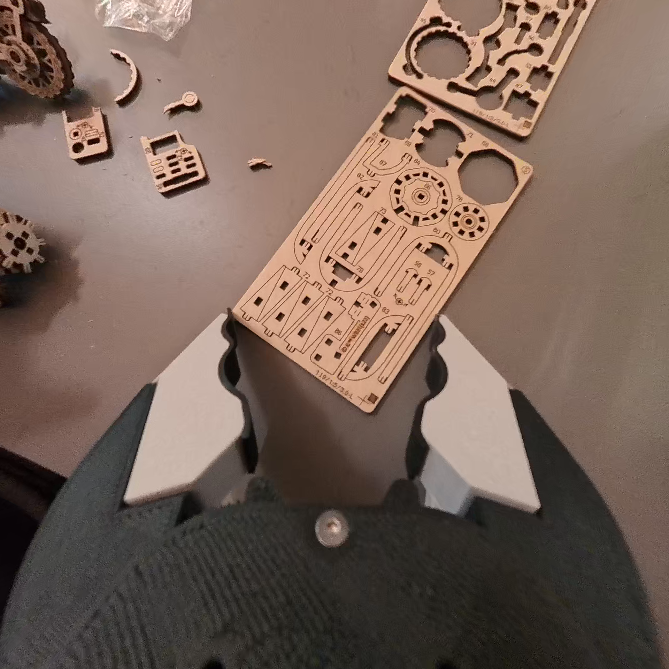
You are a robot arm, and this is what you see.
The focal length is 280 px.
Which one is closer up, the wooden parts sheet located at (380,253) or the spot at (583,585)?
=> spot at (583,585)
How far away from the viewer does the spot at (108,165) sit? [cm] Just the number.
=> 16.4
In this picture, how far from the camera is the spot at (434,45)? [cm] Just the number.
=> 17.2
Now find how far the wooden parts sheet located at (380,253) is from the spot at (583,585). [cm] Just the number.
=> 13.9
